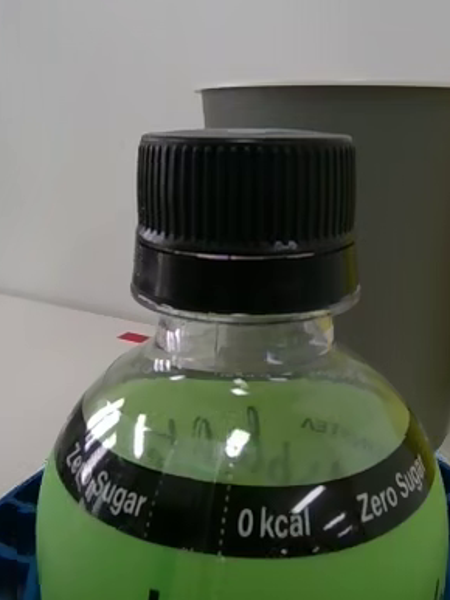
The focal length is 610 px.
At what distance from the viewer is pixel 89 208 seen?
25.52 inches

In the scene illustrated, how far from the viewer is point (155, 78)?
56.0 centimetres

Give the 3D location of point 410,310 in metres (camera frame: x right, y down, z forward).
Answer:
(0.106, 0.006, 0.348)

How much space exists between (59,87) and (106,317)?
0.804 ft

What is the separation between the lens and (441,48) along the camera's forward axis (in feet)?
1.437

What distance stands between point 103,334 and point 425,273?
0.362 m

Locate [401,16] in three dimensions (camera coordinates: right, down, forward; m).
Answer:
(0.133, -0.215, 0.443)

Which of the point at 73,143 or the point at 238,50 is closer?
the point at 238,50

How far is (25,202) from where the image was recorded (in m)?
0.688

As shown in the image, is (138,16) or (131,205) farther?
(131,205)

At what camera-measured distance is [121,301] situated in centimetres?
66.4

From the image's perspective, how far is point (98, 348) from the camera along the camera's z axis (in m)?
0.575

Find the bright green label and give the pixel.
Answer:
(242, 572)

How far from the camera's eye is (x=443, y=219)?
32.9 cm

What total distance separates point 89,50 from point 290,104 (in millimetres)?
356

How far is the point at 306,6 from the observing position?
0.474m

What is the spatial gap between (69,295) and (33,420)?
0.281 meters

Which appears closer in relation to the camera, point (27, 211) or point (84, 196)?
point (84, 196)
